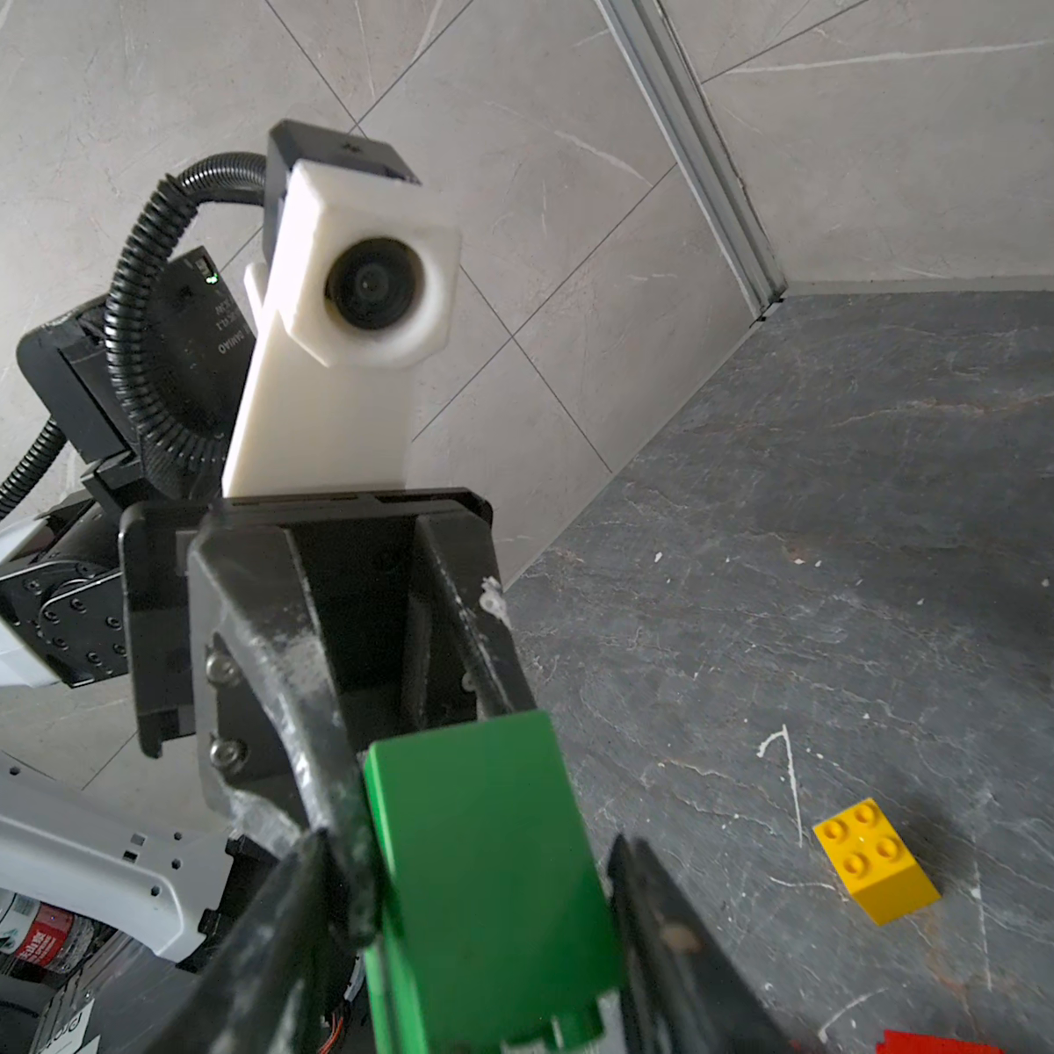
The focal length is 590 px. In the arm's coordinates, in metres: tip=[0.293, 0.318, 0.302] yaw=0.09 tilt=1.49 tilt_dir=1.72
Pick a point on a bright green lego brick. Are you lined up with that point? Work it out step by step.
Bright green lego brick: pixel (492, 960)
Spot straight below the gripper: (486, 864)
Offset right in the image ≈ 0.004 m
Offset up in the image ≈ -0.015 m
Image right, in the arm's axes = (cos(yaw), sin(yaw)) = (cos(0.09), sin(0.09)) = (0.996, 0.090)
Image up, in the arm's axes = (-sin(yaw), cos(yaw)) = (-0.090, 0.996)
Move = offset right · image right + offset up · image up = 0.004 · (0.996, 0.090) + (-0.015) · (-0.090, 0.996) = (0.005, -0.015) m
Goal = tip + move = (0.293, 0.318) + (0.005, -0.015) = (0.298, 0.303) m
Length of the move = √(0.005² + (-0.015)²) = 0.016 m
Lined up (within 0.02 m)? 0.016 < 0.02, so yes
